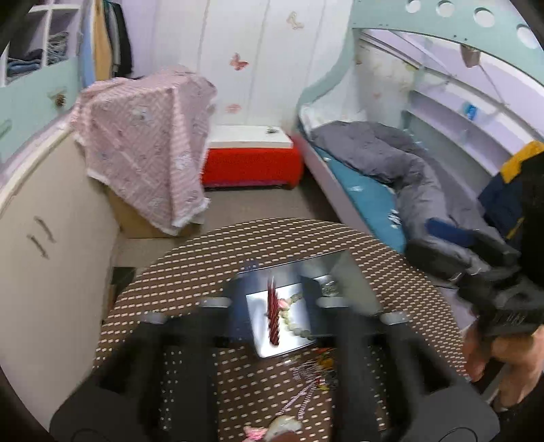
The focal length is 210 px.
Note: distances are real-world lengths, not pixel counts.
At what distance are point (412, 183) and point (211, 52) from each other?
1.45 m

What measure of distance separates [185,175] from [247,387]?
76.3cm

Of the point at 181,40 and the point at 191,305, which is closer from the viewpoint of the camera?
the point at 191,305

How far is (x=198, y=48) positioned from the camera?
1008mm

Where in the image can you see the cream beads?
[298, 328]

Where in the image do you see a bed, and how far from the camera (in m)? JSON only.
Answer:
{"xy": [374, 194], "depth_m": 0.999}

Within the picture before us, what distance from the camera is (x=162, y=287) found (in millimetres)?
237

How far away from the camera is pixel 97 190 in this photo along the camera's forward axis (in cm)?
73.3

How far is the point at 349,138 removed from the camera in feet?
4.14

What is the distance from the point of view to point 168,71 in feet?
3.06

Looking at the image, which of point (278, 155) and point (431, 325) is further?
point (278, 155)

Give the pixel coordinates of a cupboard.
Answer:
(44,238)

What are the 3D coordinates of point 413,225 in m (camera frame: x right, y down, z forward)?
(0.582, 0.065, 0.732)

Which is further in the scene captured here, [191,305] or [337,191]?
[337,191]

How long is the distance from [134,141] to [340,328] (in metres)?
0.91

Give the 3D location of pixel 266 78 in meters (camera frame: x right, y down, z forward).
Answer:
(-0.048, -0.935, 1.285)

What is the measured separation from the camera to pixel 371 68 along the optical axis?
1315 millimetres

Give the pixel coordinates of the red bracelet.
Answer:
(274, 316)

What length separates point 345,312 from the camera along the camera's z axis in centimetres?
6.8

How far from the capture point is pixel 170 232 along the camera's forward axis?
1.02m

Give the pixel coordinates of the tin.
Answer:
(265,343)

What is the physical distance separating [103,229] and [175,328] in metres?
1.10
